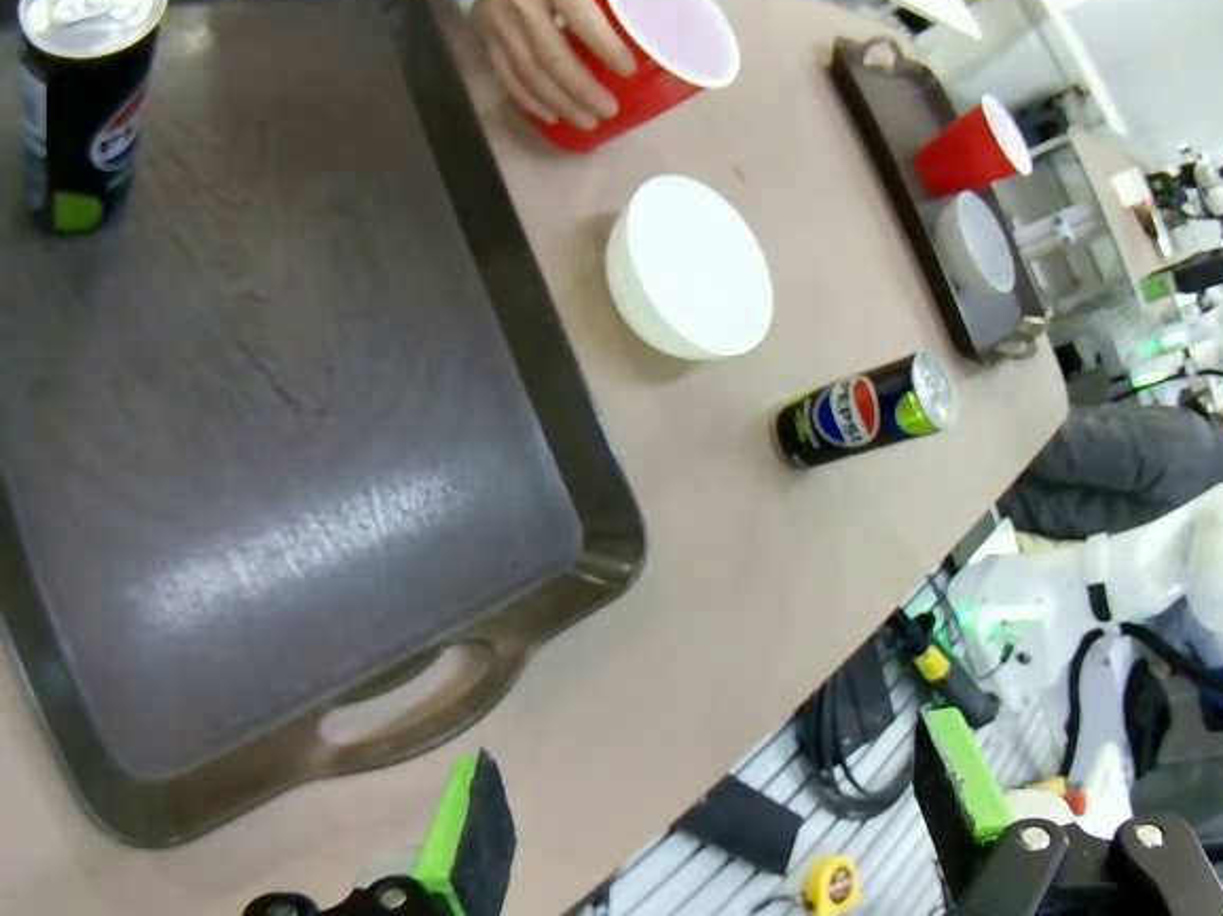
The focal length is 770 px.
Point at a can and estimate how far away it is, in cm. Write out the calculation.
Pixel: (900, 400)
Edge pixels: (852, 377), (877, 447)
Size in pixels = sqrt((877 - 852)^2 + (447 - 377)^2) = 74 px
Actual size: about 4.5 cm
Depth = focal length * actual size / size in pixels = 770 * 4.5 / 74 = 46.8 cm
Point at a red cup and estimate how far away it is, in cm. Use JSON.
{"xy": [673, 28], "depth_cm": 37.2}
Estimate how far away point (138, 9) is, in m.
0.171
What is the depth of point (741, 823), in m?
0.572
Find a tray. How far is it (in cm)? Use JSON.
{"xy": [307, 462], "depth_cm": 30.0}
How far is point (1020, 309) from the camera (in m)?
0.861
